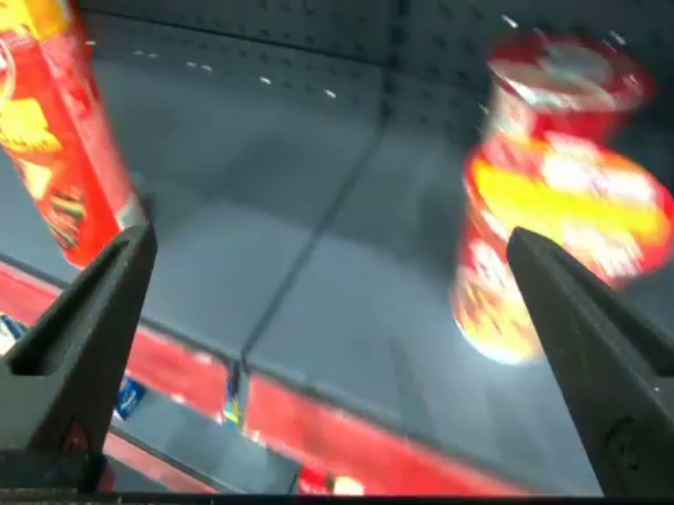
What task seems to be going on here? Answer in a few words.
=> Picking or placing goods on a shelf
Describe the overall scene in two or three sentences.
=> A gripper with two black fingers is facing a dark grey store-style shelf with a perforated back panel and red strips along its front edge. Brightly coloured red and yellow packaged goods stand on the shelf, on the left and on the right. Parts of a few more items can be seen on a lower level, and the picture is somewhat blurry.
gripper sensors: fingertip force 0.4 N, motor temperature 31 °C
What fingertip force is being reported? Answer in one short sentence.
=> The fingertip force is 0.4 N.
Which is nearer to us in this shot, pixel <339, 160> or pixel <514, 386>?
=> pixel <514, 386>
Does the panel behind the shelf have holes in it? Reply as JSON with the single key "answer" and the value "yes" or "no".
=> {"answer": "yes"}
Estimate depth: the can near <40, 133>. Answer in cm. Just the number.
=> 24.3
How far is pixel <209, 176> from where the picture was taken? Answer in cm. Just the number.
=> 41.7
